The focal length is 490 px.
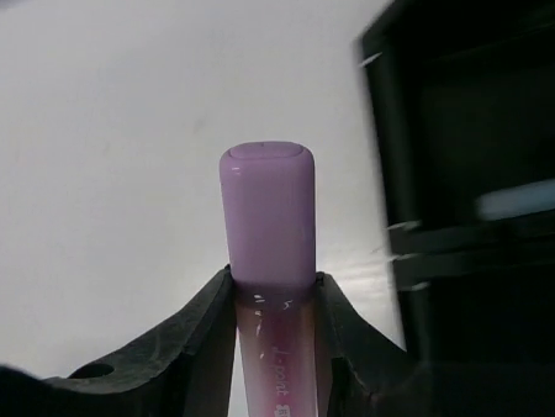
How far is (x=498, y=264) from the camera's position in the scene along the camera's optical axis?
0.630ft

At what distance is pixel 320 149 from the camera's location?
0.304 meters

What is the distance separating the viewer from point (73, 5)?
0.398m

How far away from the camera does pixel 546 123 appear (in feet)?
0.830

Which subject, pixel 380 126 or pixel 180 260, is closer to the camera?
pixel 380 126

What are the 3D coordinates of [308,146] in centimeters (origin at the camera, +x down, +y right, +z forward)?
(-3.9, 2.0, 30.8)

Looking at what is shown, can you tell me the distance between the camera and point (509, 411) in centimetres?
3.1

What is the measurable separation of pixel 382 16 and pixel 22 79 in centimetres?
31.8

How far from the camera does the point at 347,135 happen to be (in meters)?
0.298

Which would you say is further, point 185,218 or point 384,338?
point 185,218

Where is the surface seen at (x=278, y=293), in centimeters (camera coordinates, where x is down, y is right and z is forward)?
(2.4, 0.0, 13.8)

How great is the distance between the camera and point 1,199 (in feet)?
1.351

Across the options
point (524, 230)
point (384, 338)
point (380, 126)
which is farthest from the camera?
point (380, 126)

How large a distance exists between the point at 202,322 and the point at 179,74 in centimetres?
28.2

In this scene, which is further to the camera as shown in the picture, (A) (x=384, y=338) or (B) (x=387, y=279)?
(B) (x=387, y=279)

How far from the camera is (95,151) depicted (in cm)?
37.6

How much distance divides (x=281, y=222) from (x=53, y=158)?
0.320 metres

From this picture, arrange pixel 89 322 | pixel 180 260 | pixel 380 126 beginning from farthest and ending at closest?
pixel 89 322 > pixel 180 260 > pixel 380 126

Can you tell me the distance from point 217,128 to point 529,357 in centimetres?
23.5

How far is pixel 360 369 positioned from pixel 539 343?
0.210 m

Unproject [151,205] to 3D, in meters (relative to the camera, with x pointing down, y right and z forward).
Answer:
(-0.002, -0.091, 0.352)

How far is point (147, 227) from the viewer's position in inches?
13.82

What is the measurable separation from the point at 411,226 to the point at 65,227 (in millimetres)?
273
